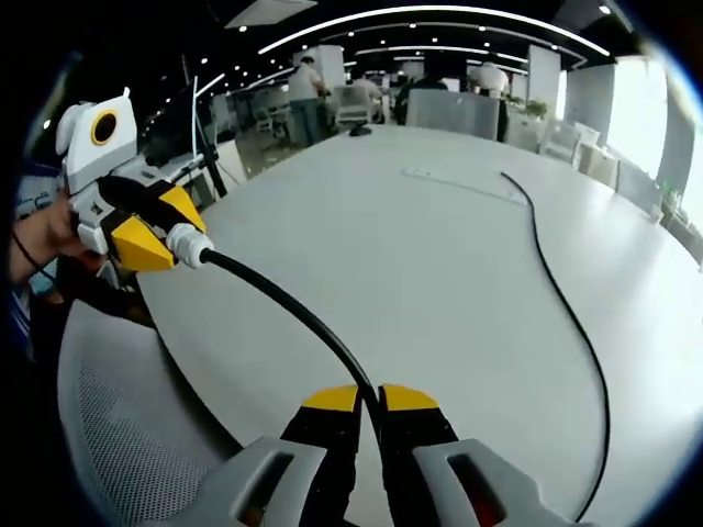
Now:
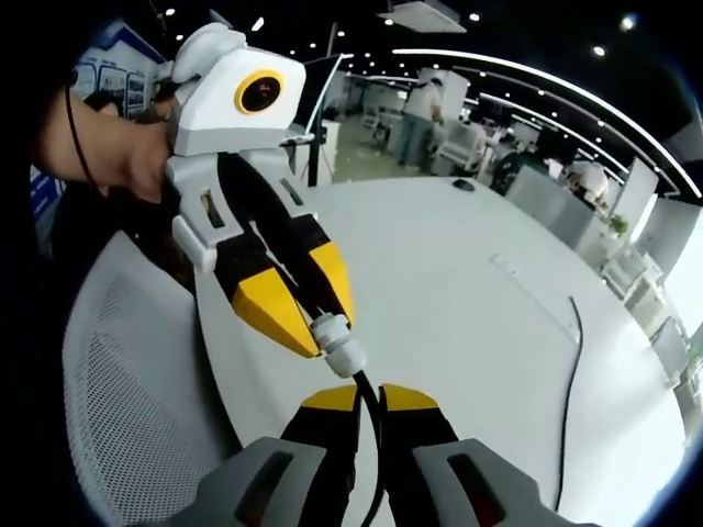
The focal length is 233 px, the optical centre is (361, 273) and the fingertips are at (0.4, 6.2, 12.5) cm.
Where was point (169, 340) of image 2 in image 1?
[144, 371]
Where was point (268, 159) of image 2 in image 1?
[130, 167]
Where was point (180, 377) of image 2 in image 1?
[163, 398]
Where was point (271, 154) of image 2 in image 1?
[132, 162]
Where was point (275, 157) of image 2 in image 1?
[134, 163]
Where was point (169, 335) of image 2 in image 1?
[143, 366]
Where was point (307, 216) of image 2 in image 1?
[159, 182]
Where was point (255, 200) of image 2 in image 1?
[122, 190]
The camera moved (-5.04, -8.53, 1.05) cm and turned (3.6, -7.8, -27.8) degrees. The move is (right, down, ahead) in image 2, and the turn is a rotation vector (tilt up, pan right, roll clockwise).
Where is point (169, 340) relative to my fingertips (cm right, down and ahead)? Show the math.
Match in image 1: (144, 371)
Lens distortion: too large to triangulate
Depth ≈ 20.7 cm
Right of the camera ≈ -23.9 cm
Down from the camera ≈ 8.4 cm
Offset = (right, down, depth) - fingertips = (-23.9, 8.4, 20.7) - (0.4, 6.2, 12.5) = (-24.3, 2.2, 8.2) cm
Would closing now pinch that exact spot? no
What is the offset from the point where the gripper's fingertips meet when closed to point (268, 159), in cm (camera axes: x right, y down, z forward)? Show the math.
Match in image 1: (130, 167)
Lens distortion: too large to triangulate
Depth ≈ 13.6 cm
Right of the camera ≈ -6.3 cm
Down from the camera ≈ -7.7 cm
Offset = (right, down, depth) - fingertips = (-6.3, -7.7, 13.6) - (0.4, 6.2, 12.5) = (-6.7, -13.9, 1.1) cm
Would closing now pinch that exact spot? no
